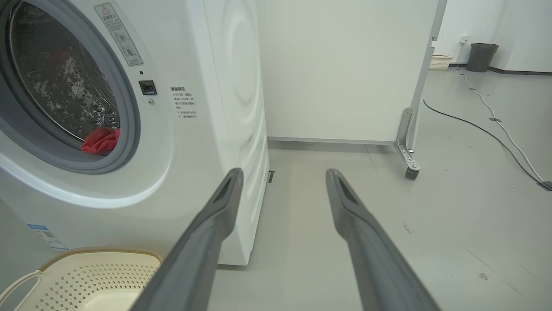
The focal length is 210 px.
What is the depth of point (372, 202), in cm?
73.5
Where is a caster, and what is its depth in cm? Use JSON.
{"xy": [412, 173], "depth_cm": 80.3}
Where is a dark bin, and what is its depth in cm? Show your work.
Position in the image: (481, 55)
Edge pixels: (469, 54), (491, 59)
Apparent size = sqrt((491 - 469)^2 + (59 - 54)^2) = 23 px
Real size: about 22.3 cm
Distance = focal length * real size / apparent size = 210 * 22.3 / 23 = 203.6 cm
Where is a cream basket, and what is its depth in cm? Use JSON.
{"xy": [86, 268], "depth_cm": 46.8}
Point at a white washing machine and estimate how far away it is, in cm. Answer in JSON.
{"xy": [224, 107], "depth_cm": 35.9}
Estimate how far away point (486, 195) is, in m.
0.719
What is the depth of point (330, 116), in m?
0.900
